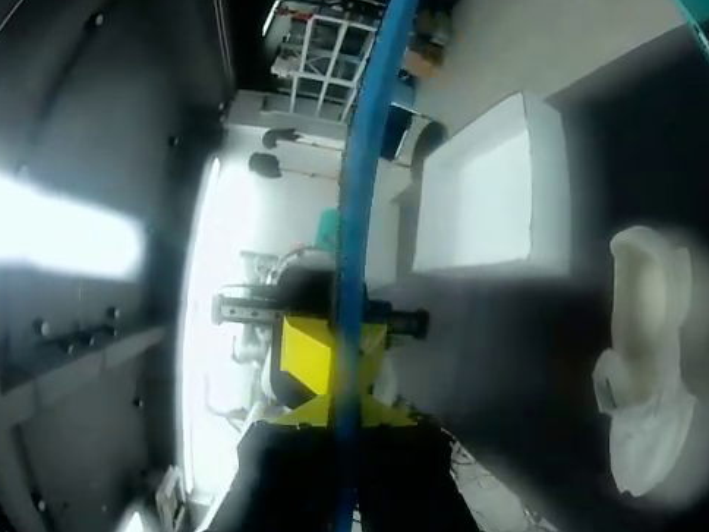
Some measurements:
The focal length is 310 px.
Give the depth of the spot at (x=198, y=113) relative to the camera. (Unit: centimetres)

It's roughly 428.8 centimetres from the lens.

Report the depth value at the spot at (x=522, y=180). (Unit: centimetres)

I'd estimate 51.0 centimetres.

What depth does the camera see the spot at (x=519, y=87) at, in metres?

Somewhere near 1.510 metres.

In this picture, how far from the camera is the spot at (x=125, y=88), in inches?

The camera is 87.3 inches from the spot at (x=125, y=88).

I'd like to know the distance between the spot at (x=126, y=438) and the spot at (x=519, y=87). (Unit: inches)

Estimated: 233.1 inches.

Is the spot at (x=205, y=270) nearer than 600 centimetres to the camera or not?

yep

